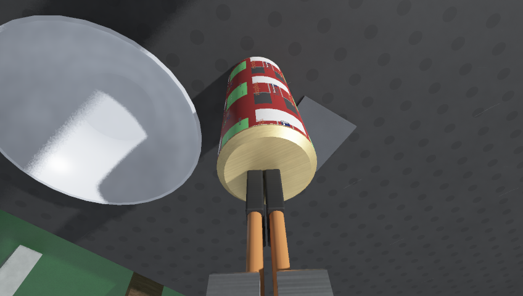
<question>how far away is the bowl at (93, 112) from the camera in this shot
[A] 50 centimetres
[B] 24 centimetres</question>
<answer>B</answer>
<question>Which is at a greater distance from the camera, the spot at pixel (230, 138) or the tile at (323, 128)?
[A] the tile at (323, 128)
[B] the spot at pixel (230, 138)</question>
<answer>A</answer>
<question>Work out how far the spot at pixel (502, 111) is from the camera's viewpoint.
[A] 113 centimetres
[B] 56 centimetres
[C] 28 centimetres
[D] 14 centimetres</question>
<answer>C</answer>
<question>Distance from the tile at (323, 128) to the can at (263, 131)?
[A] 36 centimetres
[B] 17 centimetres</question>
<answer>B</answer>
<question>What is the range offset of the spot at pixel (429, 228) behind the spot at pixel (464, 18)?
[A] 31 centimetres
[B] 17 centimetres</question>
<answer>B</answer>
